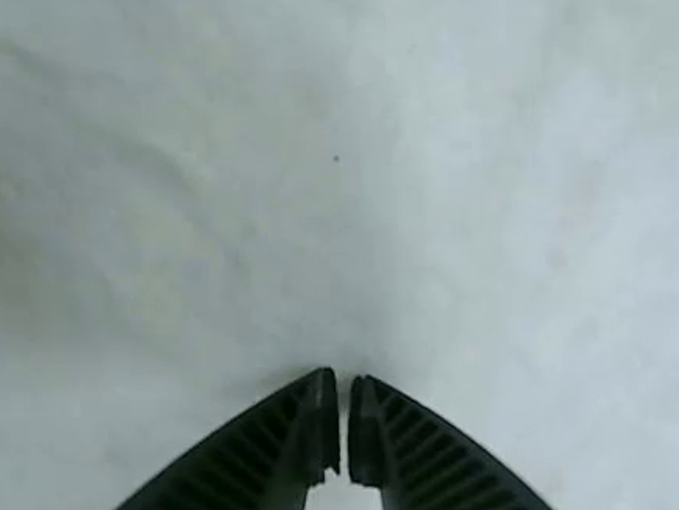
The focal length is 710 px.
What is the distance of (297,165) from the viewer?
0.404 feet

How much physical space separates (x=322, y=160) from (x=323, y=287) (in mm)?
25

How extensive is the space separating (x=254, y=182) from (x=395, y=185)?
0.025 meters

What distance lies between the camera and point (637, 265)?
0.136 m

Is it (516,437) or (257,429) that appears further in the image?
(516,437)

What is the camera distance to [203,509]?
91mm

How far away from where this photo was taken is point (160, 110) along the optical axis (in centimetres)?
11.8

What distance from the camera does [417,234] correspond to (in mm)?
130

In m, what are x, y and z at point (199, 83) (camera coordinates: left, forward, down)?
(0.022, 0.116, -0.027)

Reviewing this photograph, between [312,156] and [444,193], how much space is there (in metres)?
0.025

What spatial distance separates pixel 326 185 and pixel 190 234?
2.6 cm

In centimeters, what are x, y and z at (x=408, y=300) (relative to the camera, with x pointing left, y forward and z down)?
(-1.3, 13.6, 0.9)

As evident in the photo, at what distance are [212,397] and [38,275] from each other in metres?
0.040

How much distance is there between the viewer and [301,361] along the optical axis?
0.140m

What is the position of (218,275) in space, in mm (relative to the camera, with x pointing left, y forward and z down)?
(22, 131, 4)

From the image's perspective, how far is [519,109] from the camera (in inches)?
4.79

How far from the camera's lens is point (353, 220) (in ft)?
0.420

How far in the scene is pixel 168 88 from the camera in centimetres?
11.6

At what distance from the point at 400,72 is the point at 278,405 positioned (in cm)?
5.8
